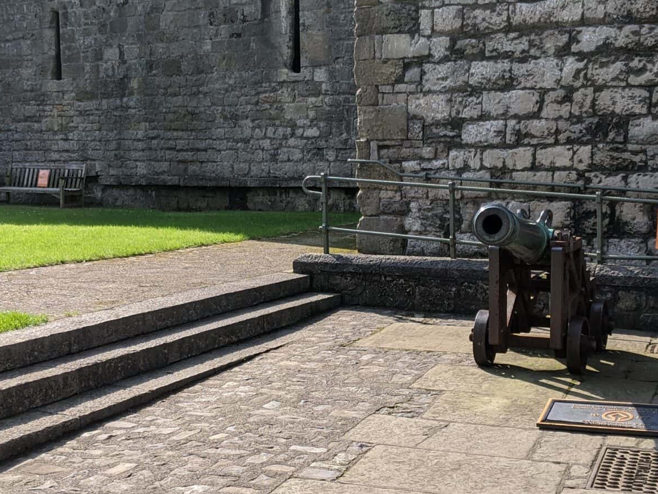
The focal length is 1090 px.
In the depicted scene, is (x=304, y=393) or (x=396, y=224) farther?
(x=396, y=224)

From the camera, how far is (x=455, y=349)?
6.69 meters

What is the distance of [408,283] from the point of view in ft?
26.3

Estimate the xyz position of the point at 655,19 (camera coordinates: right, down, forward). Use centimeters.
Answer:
(248, -173, 830)

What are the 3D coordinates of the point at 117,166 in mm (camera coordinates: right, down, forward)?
(-3330, -1268, 17024)

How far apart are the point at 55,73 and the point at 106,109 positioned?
119 centimetres

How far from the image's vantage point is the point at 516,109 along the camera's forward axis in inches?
350

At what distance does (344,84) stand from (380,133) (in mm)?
5425

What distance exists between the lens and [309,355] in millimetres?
6581

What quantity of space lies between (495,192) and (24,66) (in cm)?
1105

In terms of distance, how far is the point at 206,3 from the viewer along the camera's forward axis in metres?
15.7

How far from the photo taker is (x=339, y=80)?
48.5 ft

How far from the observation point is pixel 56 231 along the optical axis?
11.7 meters

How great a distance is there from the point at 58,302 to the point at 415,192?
12.0ft

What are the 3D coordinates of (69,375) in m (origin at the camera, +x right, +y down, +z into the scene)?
(-1.30, 0.64, 5.43)

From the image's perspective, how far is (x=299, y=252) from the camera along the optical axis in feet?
33.4

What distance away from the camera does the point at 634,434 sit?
4.88m

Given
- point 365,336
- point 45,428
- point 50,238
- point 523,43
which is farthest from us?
point 50,238

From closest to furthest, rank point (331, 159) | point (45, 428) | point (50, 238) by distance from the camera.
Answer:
point (45, 428) < point (50, 238) < point (331, 159)

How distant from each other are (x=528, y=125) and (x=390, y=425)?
442cm

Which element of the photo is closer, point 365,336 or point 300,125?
point 365,336

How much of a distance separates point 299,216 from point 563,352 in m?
8.55
